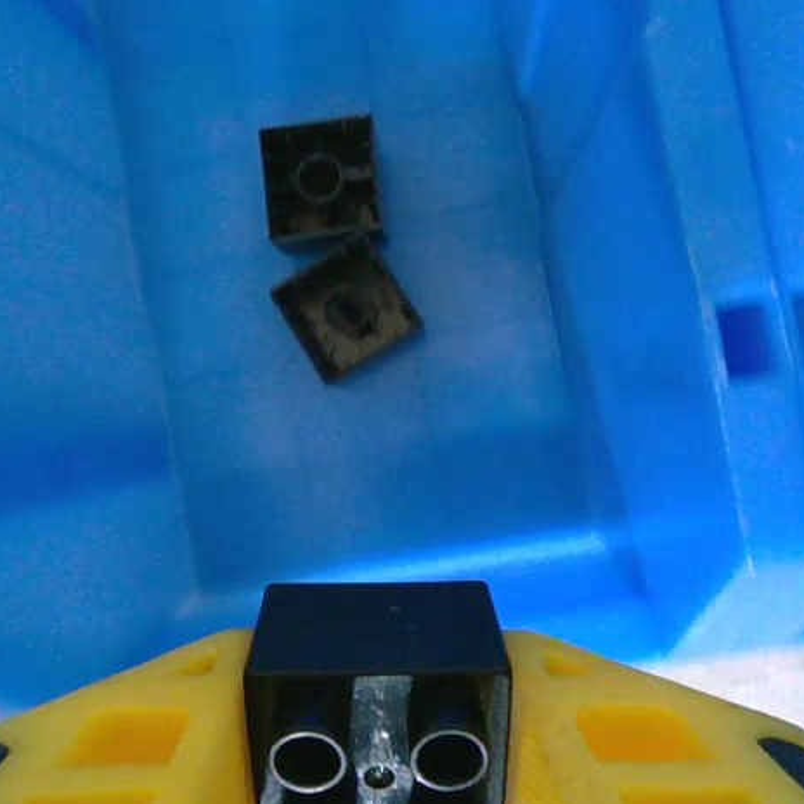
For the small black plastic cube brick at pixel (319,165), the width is 3.1 centimetres.
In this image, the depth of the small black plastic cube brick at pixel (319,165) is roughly 18.8 centimetres.
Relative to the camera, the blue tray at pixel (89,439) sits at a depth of 17.5 centimetres.
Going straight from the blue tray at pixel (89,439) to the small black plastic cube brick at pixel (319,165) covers 9.6 centimetres.
